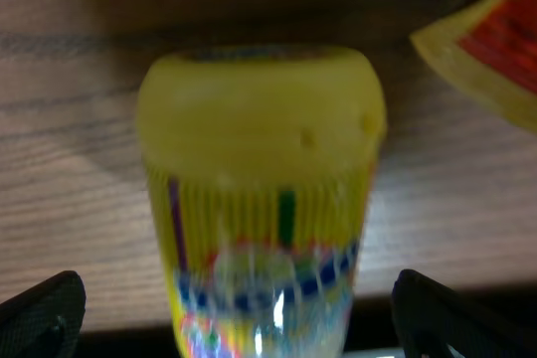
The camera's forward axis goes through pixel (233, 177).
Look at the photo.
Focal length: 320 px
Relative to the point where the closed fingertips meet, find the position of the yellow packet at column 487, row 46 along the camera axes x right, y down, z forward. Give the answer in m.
(0.065, -0.068, -0.014)
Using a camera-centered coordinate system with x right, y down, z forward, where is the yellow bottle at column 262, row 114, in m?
(0.005, -0.011, 0.055)
